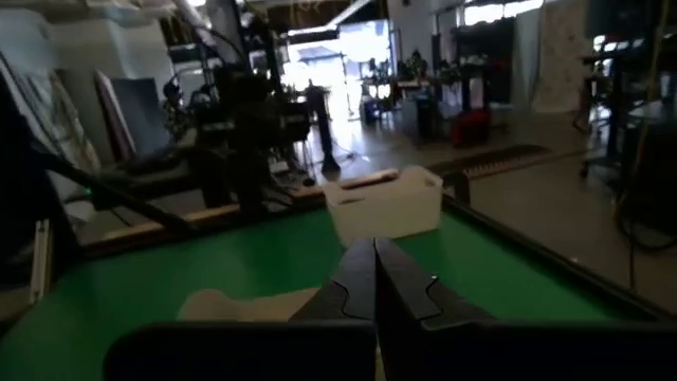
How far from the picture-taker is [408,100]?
4.934 m

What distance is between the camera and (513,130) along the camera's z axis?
4.401 m

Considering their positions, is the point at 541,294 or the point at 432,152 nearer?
the point at 541,294

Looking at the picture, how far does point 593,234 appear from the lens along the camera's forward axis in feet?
6.429

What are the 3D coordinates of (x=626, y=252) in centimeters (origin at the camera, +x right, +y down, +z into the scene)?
(146.9, 30.8, 175.0)

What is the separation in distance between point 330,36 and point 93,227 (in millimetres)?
4712

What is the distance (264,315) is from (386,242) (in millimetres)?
324

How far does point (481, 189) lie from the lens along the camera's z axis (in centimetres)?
283.4

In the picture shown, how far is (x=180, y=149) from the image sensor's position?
3.667 feet

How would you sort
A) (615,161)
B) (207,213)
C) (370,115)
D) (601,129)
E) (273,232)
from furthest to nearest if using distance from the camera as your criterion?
(370,115)
(601,129)
(615,161)
(207,213)
(273,232)

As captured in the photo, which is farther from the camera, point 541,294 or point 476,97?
point 476,97

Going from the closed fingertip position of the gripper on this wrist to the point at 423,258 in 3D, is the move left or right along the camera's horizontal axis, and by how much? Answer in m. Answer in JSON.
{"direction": "right", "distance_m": 0.110}

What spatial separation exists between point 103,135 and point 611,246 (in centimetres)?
545.9

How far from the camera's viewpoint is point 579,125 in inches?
164.37

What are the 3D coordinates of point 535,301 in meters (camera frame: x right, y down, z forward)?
(0.218, 0.122, 0.382)

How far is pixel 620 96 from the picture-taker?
9.111ft

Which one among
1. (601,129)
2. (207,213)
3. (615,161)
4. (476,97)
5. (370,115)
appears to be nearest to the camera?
(207,213)

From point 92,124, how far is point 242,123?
198.71 inches

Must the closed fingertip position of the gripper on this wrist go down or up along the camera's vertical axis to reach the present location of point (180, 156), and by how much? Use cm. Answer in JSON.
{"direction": "up", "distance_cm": 14.0}

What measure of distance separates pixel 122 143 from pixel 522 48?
18.242 ft

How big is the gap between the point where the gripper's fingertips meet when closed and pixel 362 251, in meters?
0.017

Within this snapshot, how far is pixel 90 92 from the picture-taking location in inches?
173.22

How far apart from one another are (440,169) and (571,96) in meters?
2.179

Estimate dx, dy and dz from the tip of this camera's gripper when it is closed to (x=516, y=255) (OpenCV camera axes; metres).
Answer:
(0.233, 0.069, 0.367)

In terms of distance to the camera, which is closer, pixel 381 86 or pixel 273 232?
pixel 273 232

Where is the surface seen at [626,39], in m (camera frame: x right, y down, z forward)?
(1.996, -1.072, 2.381)

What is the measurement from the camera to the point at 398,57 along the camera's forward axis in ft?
16.453
